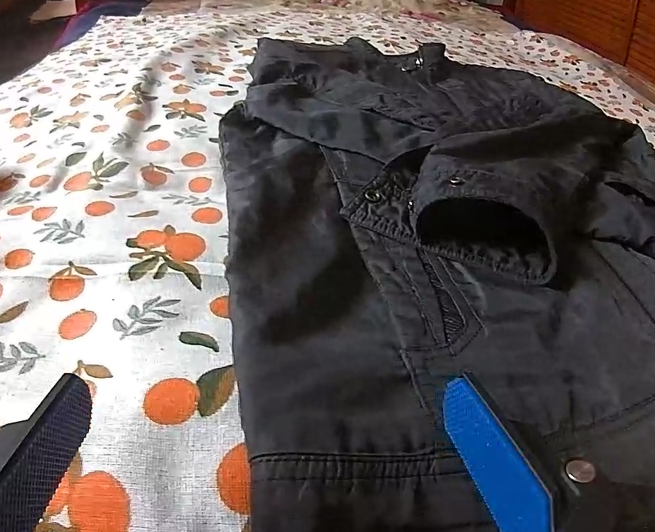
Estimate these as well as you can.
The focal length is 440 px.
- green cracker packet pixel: not in frame
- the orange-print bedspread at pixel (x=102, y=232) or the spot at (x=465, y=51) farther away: the spot at (x=465, y=51)
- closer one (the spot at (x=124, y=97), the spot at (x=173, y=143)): the spot at (x=173, y=143)
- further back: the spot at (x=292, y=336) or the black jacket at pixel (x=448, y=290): the black jacket at pixel (x=448, y=290)
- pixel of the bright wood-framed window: not in this picture
